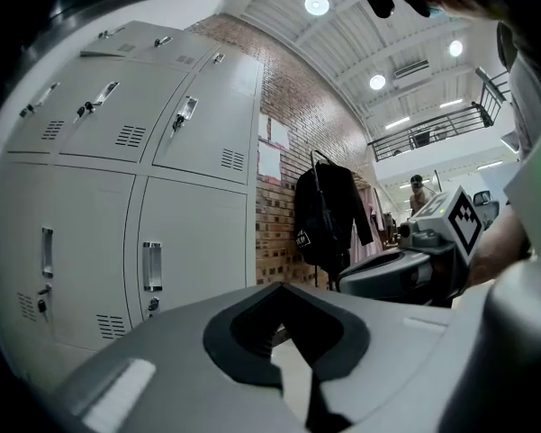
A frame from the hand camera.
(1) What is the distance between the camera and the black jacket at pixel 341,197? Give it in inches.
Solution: Roughly 36.5 inches.
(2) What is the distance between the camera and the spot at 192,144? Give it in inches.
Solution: Roughly 12.8 inches.
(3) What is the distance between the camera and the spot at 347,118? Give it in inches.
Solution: Roughly 120.4 inches.
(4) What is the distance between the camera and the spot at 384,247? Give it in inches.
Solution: Roughly 53.5 inches.
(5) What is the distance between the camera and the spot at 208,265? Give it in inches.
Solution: Roughly 12.1 inches.
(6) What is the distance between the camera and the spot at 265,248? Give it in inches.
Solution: Roughly 35.3 inches.
